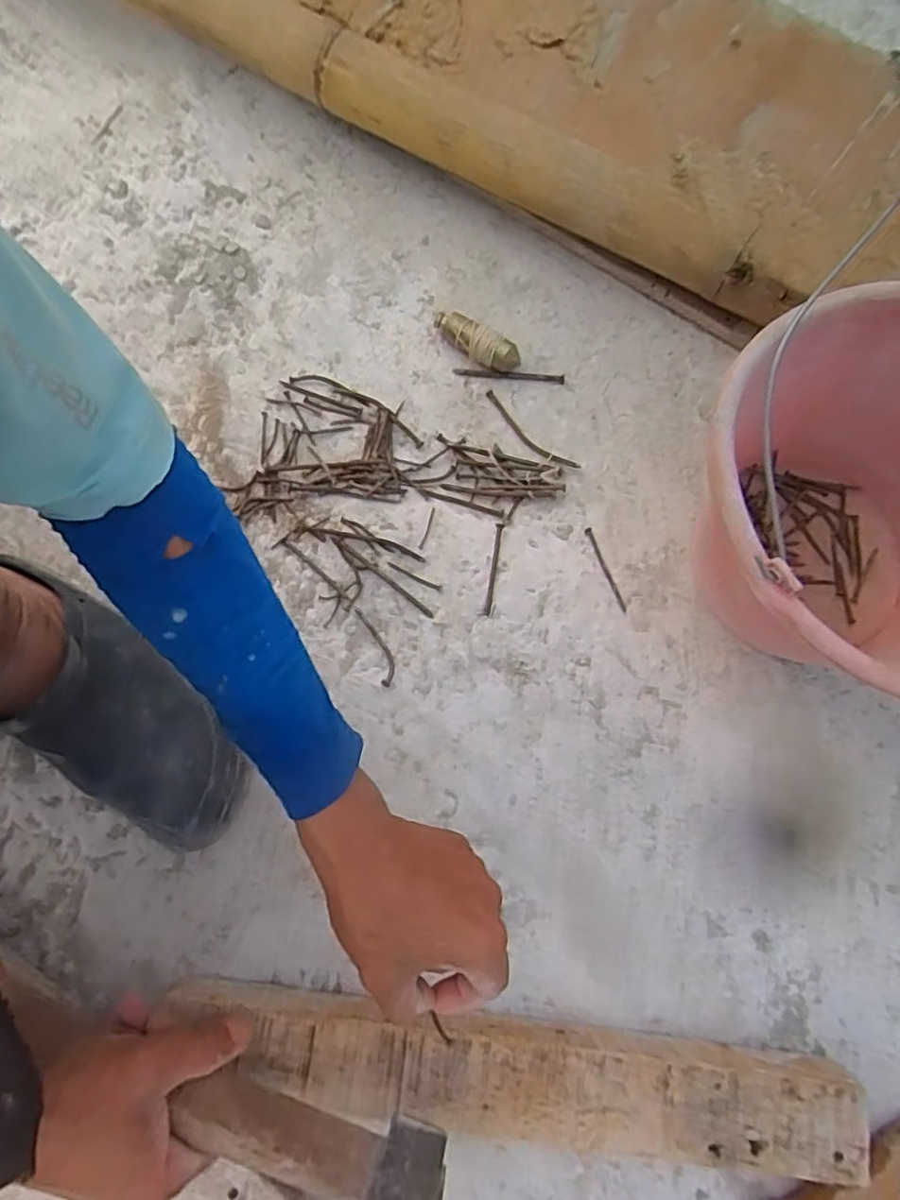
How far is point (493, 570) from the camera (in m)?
0.496
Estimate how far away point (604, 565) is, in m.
0.496
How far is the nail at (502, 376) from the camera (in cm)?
53.9
